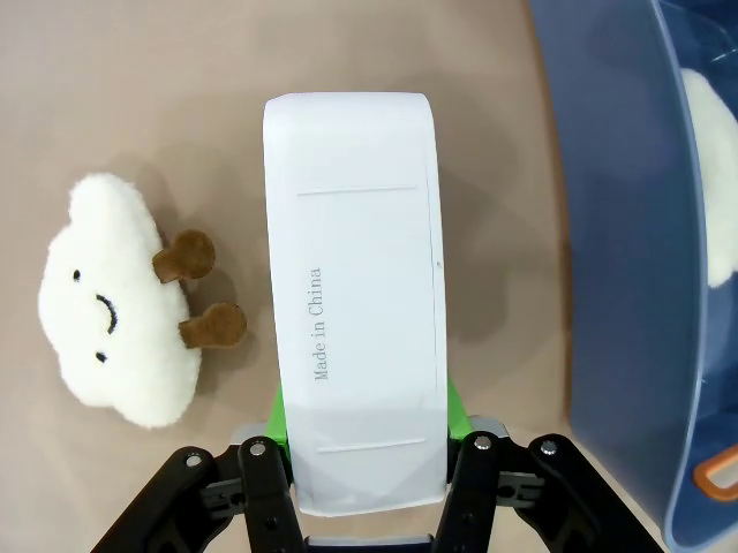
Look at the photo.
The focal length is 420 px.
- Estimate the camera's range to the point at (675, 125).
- 0.093 meters.
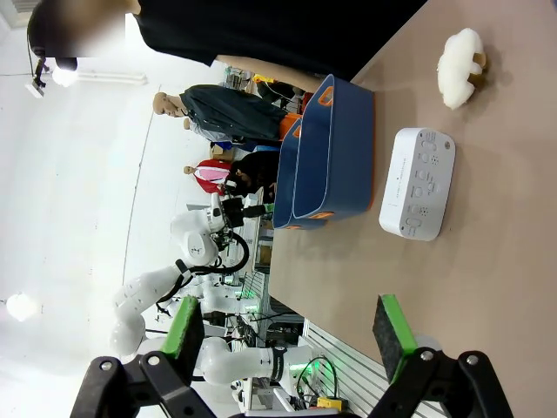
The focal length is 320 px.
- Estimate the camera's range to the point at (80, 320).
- 3.849 meters.
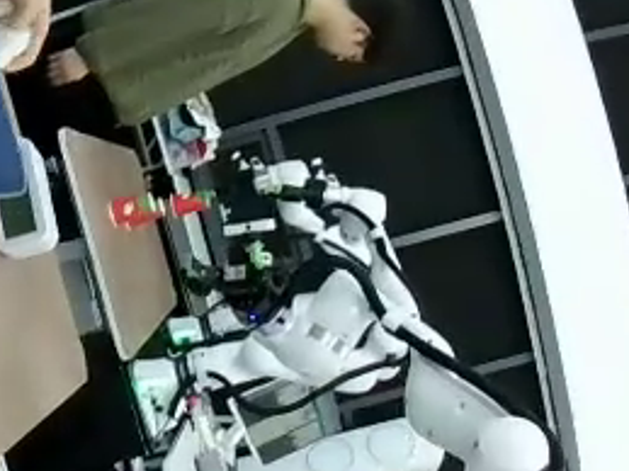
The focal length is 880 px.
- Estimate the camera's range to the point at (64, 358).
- 1.115 meters.
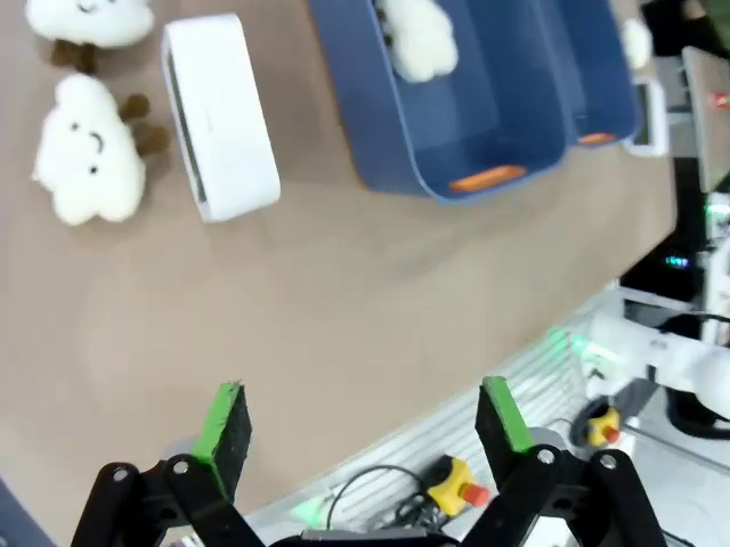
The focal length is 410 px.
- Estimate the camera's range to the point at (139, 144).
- 0.242 meters.
